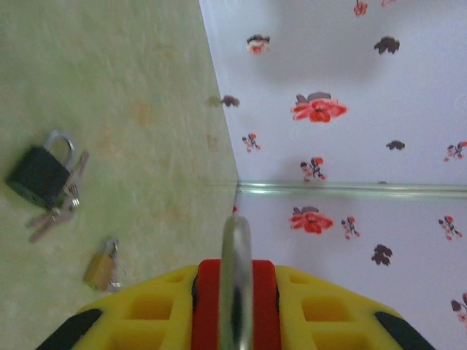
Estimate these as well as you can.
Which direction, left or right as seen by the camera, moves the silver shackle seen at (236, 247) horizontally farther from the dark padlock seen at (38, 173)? Right.
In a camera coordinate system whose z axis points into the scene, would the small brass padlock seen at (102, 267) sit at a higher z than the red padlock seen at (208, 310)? Yes.
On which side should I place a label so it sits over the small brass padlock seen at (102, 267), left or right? Left.
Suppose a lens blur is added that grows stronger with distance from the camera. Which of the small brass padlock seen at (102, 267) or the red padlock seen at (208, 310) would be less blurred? The red padlock.
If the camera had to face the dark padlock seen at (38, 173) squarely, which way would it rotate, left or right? Left.
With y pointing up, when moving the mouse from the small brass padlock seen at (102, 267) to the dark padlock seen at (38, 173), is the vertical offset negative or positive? Positive.
